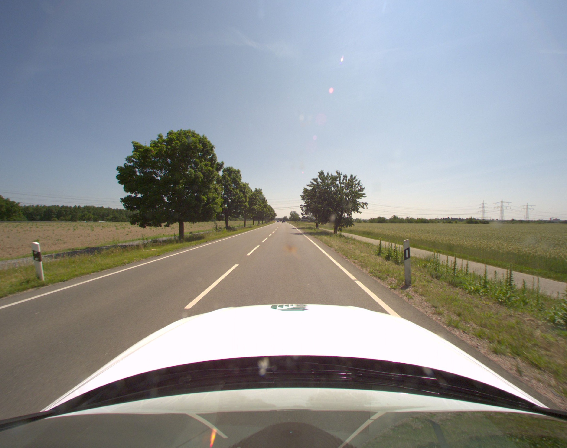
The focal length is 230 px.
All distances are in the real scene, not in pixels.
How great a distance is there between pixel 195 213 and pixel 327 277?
49.4ft

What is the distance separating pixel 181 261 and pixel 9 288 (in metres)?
4.11

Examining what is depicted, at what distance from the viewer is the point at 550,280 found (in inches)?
366

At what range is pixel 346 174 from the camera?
81.0 feet

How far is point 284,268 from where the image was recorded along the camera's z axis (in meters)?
7.01

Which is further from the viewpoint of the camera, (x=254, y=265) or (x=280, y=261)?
(x=280, y=261)

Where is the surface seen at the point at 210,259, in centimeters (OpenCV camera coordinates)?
(-290, 138, 899)

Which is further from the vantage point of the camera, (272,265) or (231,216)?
(231,216)

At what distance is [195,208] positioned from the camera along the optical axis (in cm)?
1840

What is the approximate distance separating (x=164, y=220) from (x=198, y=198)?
3267 millimetres

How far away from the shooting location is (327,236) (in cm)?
2150

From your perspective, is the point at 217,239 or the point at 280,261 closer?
the point at 280,261

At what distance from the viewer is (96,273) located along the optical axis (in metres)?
6.83

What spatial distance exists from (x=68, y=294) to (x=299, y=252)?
7.73 m

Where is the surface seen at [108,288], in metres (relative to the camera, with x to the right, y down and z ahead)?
(-4.06, 1.47, 5.33)

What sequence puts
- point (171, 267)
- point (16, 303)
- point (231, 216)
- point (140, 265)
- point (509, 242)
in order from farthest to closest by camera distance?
1. point (231, 216)
2. point (509, 242)
3. point (140, 265)
4. point (171, 267)
5. point (16, 303)

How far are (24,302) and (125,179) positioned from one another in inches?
636

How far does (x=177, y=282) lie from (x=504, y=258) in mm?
17282

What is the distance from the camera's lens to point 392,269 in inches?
261

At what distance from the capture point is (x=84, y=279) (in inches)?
242

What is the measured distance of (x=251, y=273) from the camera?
6.62 meters

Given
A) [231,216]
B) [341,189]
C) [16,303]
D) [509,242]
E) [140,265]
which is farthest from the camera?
[231,216]

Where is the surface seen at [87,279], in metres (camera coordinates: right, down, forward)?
(-5.26, 1.47, 6.15)
